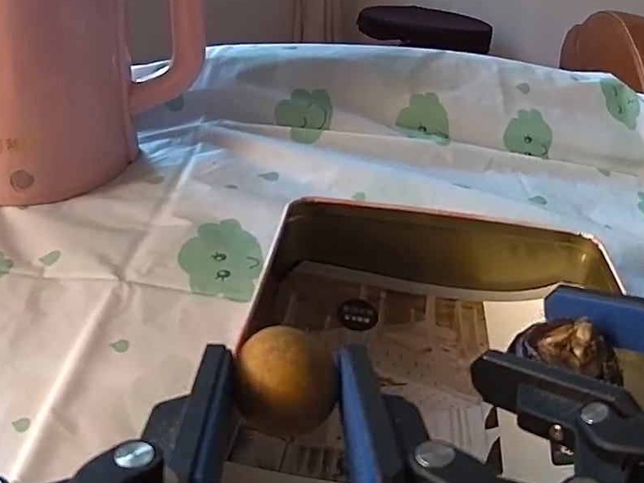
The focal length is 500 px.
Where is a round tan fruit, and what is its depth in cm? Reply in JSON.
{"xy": [285, 384], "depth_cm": 10.6}
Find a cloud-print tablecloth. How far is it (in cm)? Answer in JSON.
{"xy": [38, 296], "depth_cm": 23.0}
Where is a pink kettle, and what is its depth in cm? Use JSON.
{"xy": [62, 34], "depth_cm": 27.2}
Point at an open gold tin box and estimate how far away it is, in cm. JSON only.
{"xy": [430, 223], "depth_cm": 22.0}
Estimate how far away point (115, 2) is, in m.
0.292
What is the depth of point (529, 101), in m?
0.385
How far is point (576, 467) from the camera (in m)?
0.091
